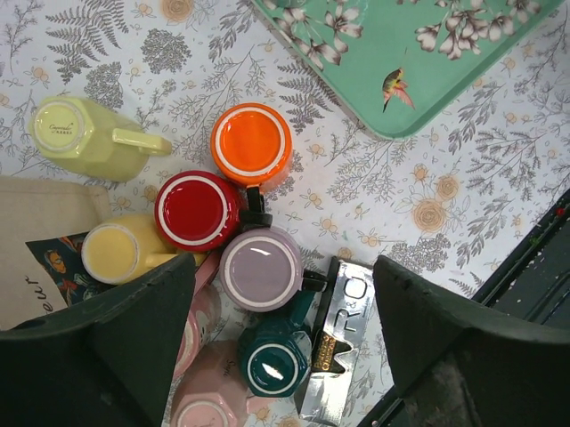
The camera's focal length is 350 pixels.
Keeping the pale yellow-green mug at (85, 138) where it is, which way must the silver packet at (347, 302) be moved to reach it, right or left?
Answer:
left
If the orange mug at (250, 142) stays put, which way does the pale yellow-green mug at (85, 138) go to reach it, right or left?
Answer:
right
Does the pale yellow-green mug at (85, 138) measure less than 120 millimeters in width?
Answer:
Yes
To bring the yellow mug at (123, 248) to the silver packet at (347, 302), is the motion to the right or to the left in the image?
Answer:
right
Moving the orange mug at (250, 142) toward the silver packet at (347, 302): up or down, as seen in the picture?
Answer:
down
